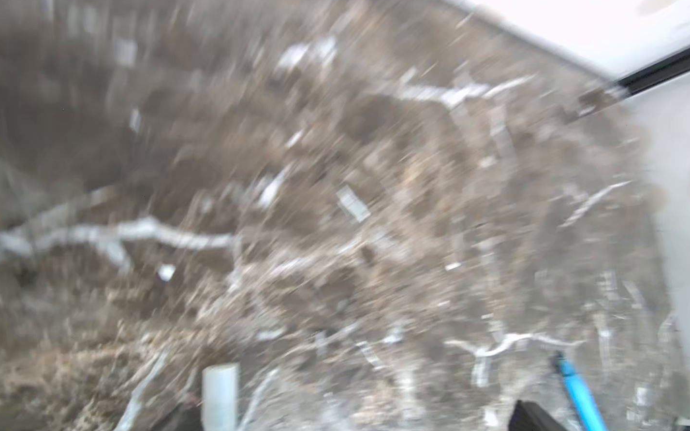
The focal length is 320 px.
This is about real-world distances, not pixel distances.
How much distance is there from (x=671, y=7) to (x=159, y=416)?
28.37 inches

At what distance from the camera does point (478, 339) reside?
10.49 inches

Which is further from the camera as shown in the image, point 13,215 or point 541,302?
point 541,302

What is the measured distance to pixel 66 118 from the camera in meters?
0.156

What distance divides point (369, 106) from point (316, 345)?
16.7cm

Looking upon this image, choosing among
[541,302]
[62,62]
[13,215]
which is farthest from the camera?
[541,302]

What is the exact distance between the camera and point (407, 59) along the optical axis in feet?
0.943

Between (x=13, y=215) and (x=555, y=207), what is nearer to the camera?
(x=13, y=215)

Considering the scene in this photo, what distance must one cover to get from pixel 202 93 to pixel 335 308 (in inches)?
5.53

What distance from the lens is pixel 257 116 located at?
0.671ft

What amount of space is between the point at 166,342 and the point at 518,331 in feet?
0.955

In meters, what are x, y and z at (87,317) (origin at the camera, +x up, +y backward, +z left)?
(-0.042, -0.143, 0.112)

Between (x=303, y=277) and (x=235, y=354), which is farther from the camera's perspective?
(x=303, y=277)

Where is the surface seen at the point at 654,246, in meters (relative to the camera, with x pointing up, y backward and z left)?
(-0.050, -0.530, -0.529)

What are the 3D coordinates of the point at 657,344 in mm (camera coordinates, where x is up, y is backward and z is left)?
(-184, -464, -477)

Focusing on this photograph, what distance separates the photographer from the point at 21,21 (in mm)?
155

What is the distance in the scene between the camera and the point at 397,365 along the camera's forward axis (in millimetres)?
220

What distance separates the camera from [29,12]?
0.158 meters

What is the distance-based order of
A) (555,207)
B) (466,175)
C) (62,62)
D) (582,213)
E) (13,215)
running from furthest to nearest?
(582,213), (555,207), (466,175), (62,62), (13,215)

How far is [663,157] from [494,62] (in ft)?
1.630

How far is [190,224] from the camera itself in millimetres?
172

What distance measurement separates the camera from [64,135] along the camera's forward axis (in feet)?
0.504

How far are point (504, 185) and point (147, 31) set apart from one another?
31.2 centimetres
